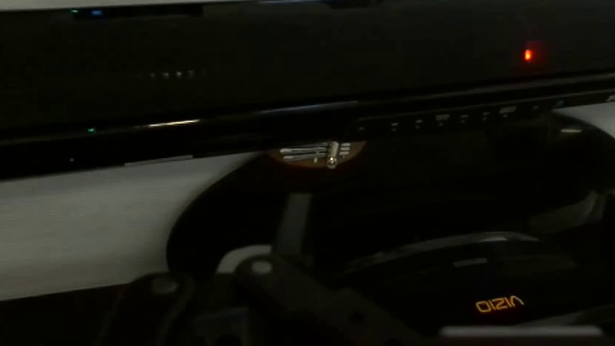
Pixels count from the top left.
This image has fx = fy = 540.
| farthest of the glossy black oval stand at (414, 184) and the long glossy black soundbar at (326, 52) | glossy black oval stand |
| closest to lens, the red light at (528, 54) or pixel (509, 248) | red light at (528, 54) |
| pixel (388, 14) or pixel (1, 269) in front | pixel (388, 14) |
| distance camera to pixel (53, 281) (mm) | 399 |
